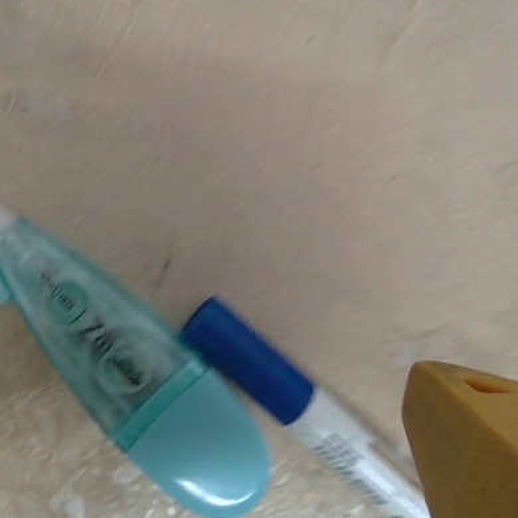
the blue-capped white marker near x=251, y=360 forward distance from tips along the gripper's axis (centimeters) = 2.5
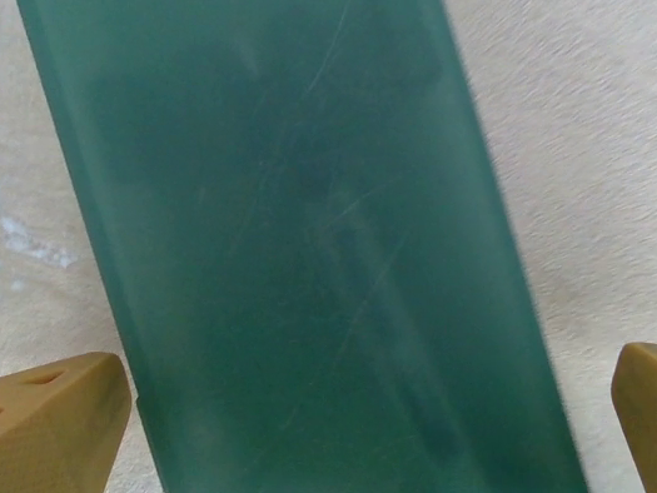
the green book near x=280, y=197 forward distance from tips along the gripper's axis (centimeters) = 2.4
